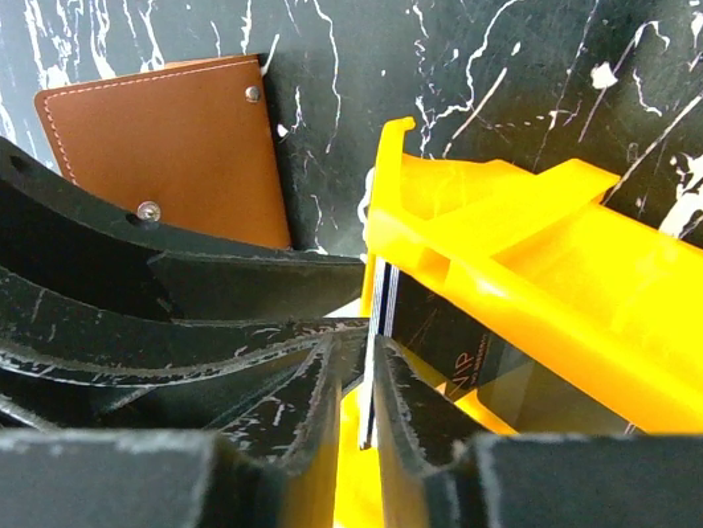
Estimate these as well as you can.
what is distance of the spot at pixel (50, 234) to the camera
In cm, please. ~13.2 cm
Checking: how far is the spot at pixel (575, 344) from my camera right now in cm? ~8.5 cm
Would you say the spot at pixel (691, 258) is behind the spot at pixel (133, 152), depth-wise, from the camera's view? nope
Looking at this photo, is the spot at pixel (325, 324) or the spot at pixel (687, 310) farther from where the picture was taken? the spot at pixel (325, 324)
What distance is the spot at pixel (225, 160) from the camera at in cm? ~22.5 cm
